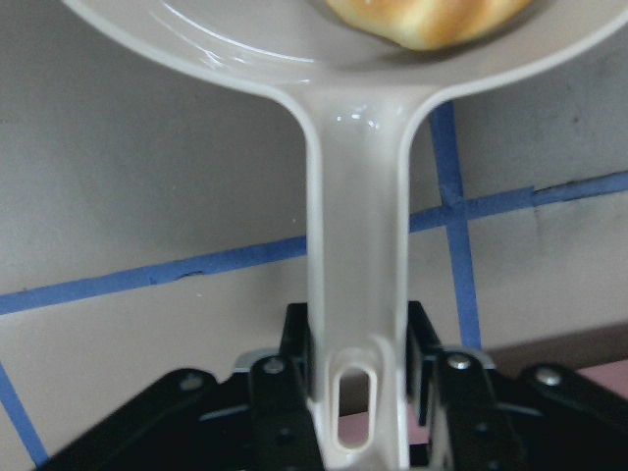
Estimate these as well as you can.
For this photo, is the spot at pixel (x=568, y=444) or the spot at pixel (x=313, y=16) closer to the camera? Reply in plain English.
Between the spot at pixel (x=568, y=444) and the spot at pixel (x=313, y=16), the one that comes first in depth is the spot at pixel (x=568, y=444).

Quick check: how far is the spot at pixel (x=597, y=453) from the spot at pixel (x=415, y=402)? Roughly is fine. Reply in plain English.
The real-world distance between the spot at pixel (x=597, y=453) and the spot at pixel (x=415, y=402) is approximately 47mm.

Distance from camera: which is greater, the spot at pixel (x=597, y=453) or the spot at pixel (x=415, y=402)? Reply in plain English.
Of the pair the spot at pixel (x=597, y=453) and the spot at pixel (x=415, y=402), the one farther out is the spot at pixel (x=415, y=402).

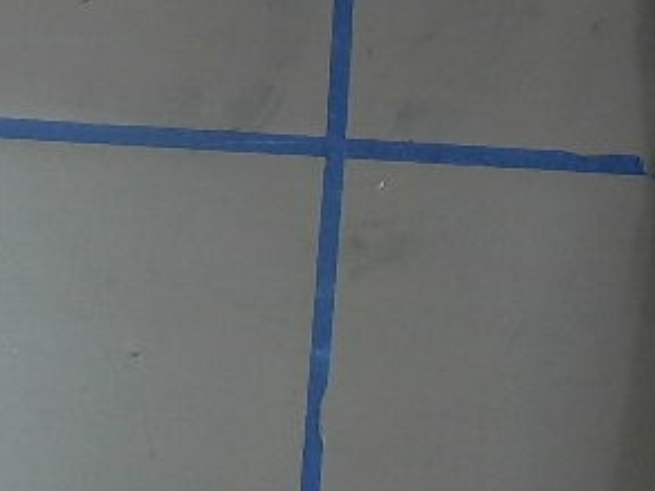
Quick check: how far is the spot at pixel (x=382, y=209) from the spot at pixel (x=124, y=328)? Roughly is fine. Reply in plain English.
The real-world distance between the spot at pixel (x=382, y=209) and the spot at pixel (x=124, y=328) is approximately 142mm.

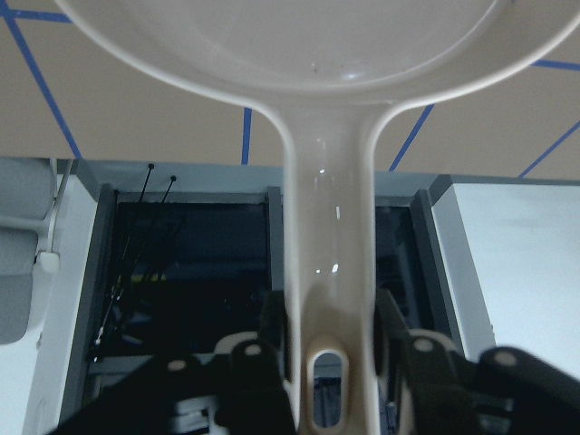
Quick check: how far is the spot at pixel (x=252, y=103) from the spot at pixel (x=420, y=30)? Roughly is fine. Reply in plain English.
The real-world distance between the spot at pixel (x=252, y=103) and the spot at pixel (x=420, y=30) is approximately 78mm.

